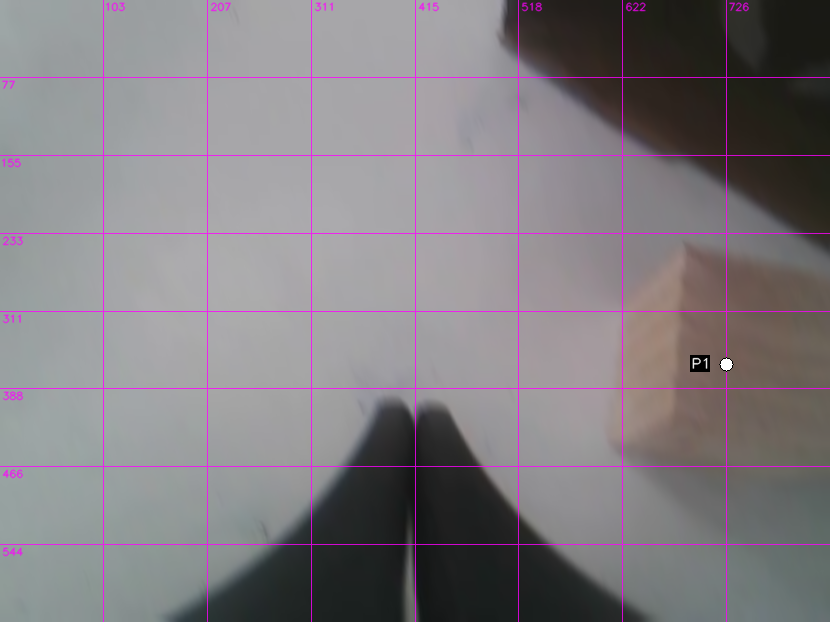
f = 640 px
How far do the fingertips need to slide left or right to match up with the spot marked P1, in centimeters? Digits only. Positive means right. +10.0
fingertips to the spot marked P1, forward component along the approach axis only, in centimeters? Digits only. 7.8
